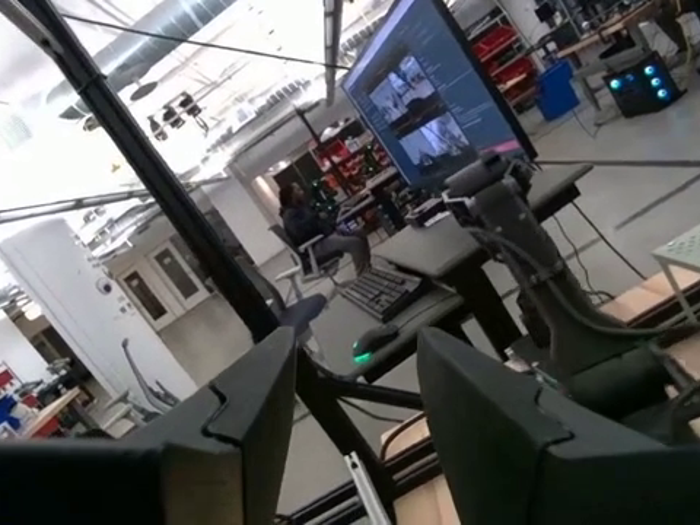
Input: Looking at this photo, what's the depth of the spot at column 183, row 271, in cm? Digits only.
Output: 463.0
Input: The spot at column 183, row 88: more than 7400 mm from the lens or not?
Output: no
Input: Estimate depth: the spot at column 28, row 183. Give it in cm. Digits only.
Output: 340.5
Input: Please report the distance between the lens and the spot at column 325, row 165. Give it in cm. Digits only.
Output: 490.4
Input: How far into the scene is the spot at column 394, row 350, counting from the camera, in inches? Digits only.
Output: 43.4
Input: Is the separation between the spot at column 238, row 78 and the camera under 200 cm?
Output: no
